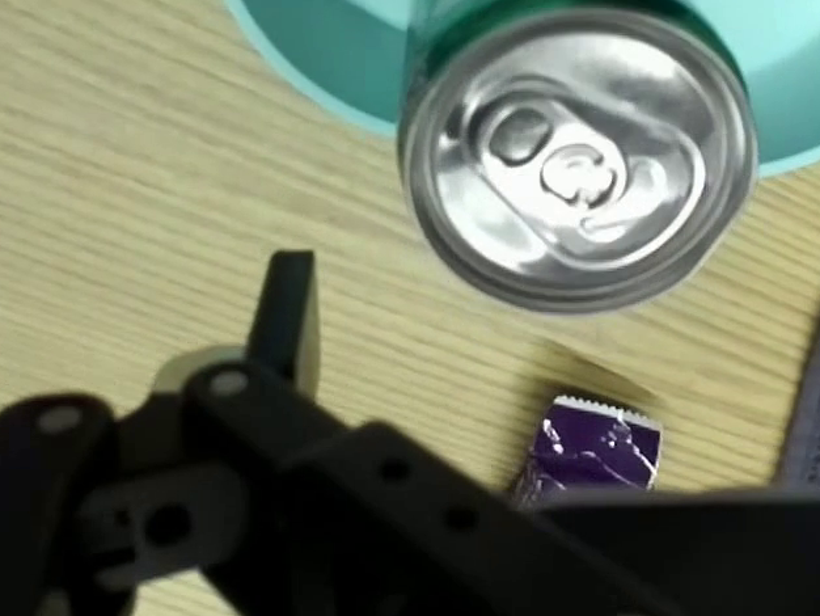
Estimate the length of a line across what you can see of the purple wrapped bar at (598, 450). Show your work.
Actual span ≈ 4.2 cm
Edge pixels: (527, 450), (659, 450)
Apparent span = 659 - 527 = 132 px
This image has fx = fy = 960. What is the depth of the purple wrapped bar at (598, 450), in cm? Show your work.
Depth = focal length · actual span / apparent span = 960 · 4.2 / 132 = 30.5 cm
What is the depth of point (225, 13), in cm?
24.8
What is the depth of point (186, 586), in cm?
33.6
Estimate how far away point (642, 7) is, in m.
0.138
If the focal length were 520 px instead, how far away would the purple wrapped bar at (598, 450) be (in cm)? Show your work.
Depth = focal length · actual span / apparent span = 520 · 4.2 / 132 = 16.5 cm
